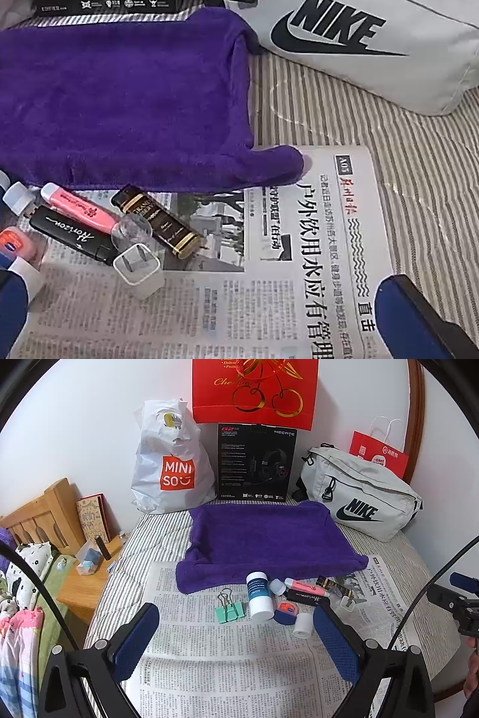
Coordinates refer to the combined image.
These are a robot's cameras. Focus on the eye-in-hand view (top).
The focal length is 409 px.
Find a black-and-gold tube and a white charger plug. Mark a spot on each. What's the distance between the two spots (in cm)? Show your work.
Black-and-gold tube: at (158, 220), depth ≈ 31.4 cm
White charger plug: at (138, 268), depth ≈ 26.9 cm
Gap across the image ≈ 2.9 cm
Depth gap = 31.4 − 26.9 = 4.5 cm
Distance = √(gap across the image² + depth gap²) = √(2.9² + 4.5²) = 5.4 cm
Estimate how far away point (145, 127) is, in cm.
38.7
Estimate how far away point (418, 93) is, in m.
0.379
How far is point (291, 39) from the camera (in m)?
0.420
